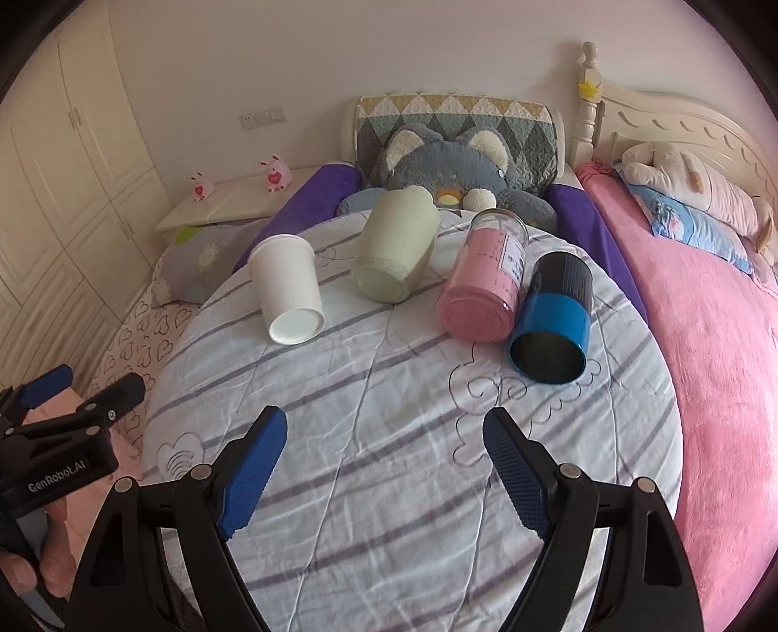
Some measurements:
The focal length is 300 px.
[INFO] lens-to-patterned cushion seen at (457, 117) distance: 740 mm.
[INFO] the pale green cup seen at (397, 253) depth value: 262 mm.
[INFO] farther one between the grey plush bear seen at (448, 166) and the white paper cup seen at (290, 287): The grey plush bear.
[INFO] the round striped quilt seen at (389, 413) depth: 227 mm.
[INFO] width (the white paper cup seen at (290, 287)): 58 mm.
